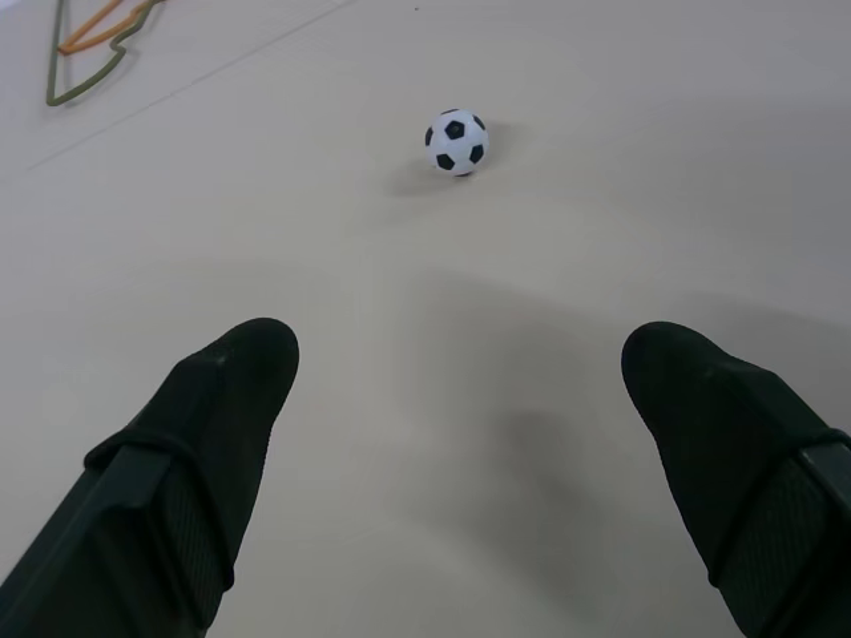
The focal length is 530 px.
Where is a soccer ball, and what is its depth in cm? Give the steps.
Location: (456, 138)
Edges: (437, 168), (476, 116)
Span in the image = √((476 - 437)² + (168 - 116)²) = 65 px
Real span ≈ 2.2 cm
Depth = focal length · real span / span in the image = 530 · 2.2 / 65 = 17.9 cm
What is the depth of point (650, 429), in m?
0.094
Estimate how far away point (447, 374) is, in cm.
14.0
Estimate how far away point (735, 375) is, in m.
0.073
